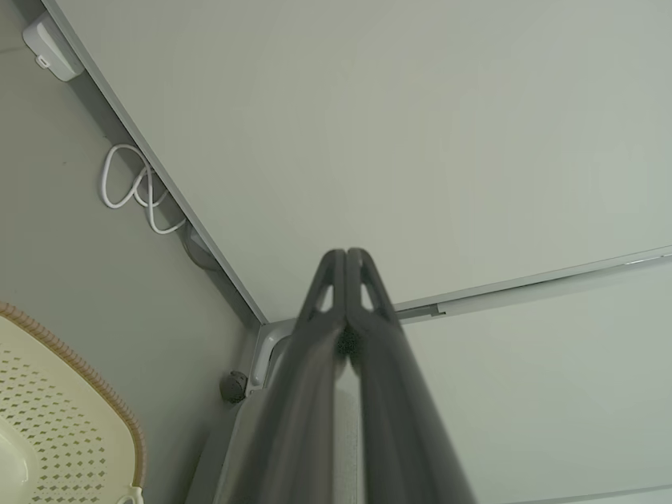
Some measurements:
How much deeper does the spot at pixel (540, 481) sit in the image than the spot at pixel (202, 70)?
around 71.4 cm
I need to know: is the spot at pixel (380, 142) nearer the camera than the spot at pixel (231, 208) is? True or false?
true
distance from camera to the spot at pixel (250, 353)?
around 103.1 cm
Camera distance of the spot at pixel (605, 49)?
around 55.2 cm
